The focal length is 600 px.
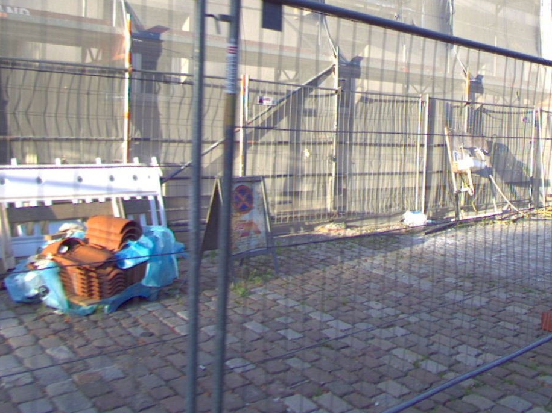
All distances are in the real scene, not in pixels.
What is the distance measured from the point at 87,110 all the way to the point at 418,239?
479 centimetres

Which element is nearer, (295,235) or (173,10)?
(295,235)

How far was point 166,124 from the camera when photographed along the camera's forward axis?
889 centimetres

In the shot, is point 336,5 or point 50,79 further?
point 50,79

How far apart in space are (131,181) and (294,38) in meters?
4.62

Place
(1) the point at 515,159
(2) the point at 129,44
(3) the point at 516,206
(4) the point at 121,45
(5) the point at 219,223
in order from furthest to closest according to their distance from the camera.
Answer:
(1) the point at 515,159, (3) the point at 516,206, (4) the point at 121,45, (2) the point at 129,44, (5) the point at 219,223

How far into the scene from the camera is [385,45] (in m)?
11.3

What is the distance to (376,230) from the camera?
8.34 meters

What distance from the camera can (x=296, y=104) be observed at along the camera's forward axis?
10.2 metres

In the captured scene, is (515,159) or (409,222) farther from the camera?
(515,159)

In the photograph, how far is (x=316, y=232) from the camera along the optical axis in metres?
8.08

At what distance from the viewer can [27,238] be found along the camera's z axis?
6.10m

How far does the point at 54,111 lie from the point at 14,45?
1.15 metres

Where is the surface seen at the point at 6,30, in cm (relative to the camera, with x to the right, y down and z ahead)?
(-308, -195, 692)

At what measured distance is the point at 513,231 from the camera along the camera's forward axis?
900 cm

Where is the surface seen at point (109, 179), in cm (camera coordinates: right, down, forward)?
(-175, -28, 647)

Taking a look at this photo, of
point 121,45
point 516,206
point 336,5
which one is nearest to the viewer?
point 336,5

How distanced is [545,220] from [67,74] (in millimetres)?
8087

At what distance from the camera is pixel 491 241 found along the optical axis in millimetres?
8226

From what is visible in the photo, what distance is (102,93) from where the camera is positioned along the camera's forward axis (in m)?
8.35

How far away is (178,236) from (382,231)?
9.48 ft

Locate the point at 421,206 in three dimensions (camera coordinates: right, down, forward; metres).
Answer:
(2.50, -0.01, 10.14)

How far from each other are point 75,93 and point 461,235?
222 inches
